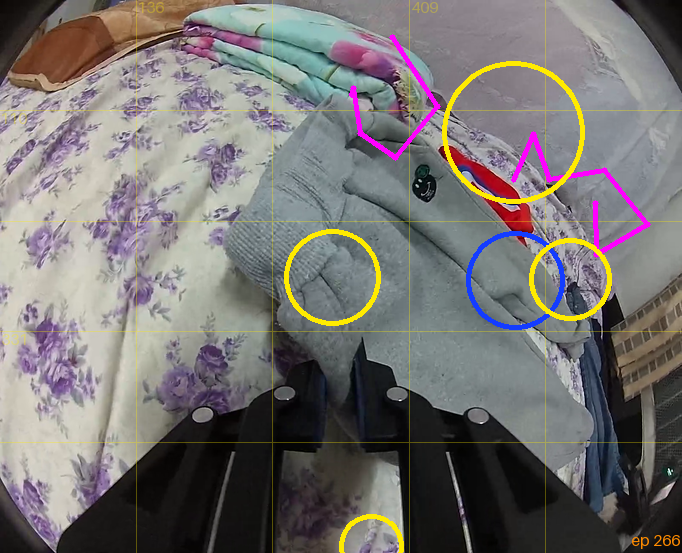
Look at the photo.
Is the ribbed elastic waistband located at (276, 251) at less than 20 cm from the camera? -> Yes.
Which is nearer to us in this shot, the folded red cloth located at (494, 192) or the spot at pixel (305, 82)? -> The spot at pixel (305, 82).
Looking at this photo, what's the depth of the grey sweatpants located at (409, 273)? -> Approx. 19.6 cm.
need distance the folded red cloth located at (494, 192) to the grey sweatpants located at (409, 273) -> Approx. 39.6 cm.
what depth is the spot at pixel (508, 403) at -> Approx. 21.2 cm.
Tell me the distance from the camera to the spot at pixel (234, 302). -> Approx. 13.7 cm.
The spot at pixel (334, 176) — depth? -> Approx. 17.7 cm.
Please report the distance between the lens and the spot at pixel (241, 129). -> Approx. 20.8 cm.
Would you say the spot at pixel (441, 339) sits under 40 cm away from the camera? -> Yes.
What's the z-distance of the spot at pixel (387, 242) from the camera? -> Approx. 18.7 cm.
